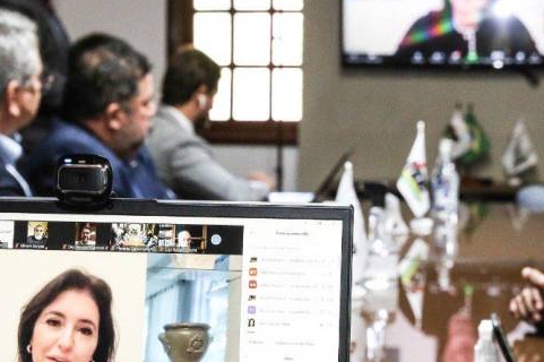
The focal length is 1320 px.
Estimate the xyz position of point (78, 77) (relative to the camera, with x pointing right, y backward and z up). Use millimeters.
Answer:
(-504, -3438, 269)

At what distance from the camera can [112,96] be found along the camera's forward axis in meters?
3.41

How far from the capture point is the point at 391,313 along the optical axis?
2541mm

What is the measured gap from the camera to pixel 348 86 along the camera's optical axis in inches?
270

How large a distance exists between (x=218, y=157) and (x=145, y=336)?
7134 millimetres

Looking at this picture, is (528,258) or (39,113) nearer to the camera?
(528,258)

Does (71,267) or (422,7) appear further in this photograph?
(422,7)

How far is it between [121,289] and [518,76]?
5.83 metres

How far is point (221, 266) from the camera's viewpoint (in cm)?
115

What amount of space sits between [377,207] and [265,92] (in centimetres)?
474

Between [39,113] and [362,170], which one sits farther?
[362,170]

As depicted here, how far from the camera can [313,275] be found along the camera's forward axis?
1.15m

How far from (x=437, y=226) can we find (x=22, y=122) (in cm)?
157

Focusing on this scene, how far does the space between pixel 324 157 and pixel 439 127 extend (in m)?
0.61

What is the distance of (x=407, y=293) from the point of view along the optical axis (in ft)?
9.19

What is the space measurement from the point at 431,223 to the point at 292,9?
4.32m

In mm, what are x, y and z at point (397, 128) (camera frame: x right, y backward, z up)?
(649, -6865, 272)

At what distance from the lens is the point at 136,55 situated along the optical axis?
3542 millimetres

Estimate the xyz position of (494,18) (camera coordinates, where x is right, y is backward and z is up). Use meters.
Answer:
(1.13, -6.75, 0.82)

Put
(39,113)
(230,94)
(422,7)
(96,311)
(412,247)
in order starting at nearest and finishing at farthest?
(96,311)
(412,247)
(39,113)
(422,7)
(230,94)

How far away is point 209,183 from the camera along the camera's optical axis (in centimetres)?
418

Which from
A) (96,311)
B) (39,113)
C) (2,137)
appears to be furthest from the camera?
(39,113)

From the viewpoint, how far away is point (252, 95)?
8.30 meters
